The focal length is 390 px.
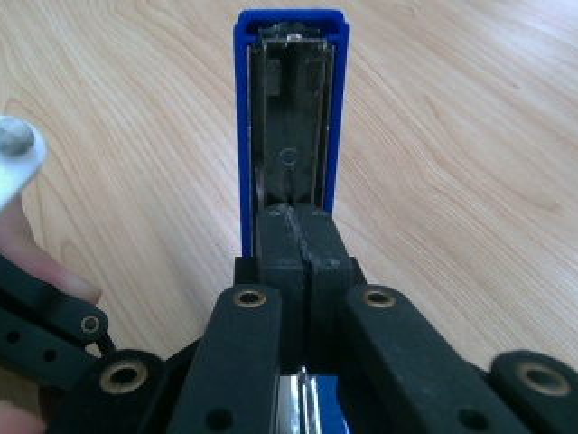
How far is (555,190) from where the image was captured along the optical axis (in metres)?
0.220

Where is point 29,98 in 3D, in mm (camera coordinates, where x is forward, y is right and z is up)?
(234, -163, 75)

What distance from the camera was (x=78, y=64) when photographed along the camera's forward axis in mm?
253

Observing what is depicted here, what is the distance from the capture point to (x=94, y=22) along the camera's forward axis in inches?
10.91

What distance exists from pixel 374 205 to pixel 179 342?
4.61 inches

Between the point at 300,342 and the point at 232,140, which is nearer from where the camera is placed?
the point at 300,342

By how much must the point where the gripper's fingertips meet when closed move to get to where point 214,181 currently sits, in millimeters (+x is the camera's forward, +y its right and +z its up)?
(97, -41, 25)

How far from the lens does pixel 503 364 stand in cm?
5.9

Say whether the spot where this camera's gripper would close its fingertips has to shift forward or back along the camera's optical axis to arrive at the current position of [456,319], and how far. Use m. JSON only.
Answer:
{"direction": "forward", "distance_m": 0.066}

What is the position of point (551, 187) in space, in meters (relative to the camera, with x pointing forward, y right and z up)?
(0.222, 0.141, 0.016)

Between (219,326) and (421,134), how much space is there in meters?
0.206

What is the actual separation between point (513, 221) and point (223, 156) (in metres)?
0.156

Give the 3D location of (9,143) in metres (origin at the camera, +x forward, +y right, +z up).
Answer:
(0.054, -0.041, 0.011)

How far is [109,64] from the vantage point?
255mm

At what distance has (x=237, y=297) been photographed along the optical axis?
71mm

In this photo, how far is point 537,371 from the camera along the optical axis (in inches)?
2.29

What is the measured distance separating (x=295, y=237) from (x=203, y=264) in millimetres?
106

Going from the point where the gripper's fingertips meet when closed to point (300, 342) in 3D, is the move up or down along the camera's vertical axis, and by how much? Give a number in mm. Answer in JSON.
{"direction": "down", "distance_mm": 19}

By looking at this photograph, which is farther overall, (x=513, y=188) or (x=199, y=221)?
(x=513, y=188)

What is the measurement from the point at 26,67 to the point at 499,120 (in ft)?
1.002

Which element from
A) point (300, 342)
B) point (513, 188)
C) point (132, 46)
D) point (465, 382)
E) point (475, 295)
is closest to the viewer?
point (465, 382)

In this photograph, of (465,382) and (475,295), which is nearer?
(465,382)

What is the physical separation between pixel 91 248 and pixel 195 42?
16.5cm

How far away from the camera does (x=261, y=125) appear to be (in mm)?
97

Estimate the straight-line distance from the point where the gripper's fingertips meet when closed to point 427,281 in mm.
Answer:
101

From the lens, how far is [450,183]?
0.219m

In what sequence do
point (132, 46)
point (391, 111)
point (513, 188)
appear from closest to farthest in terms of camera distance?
1. point (513, 188)
2. point (391, 111)
3. point (132, 46)
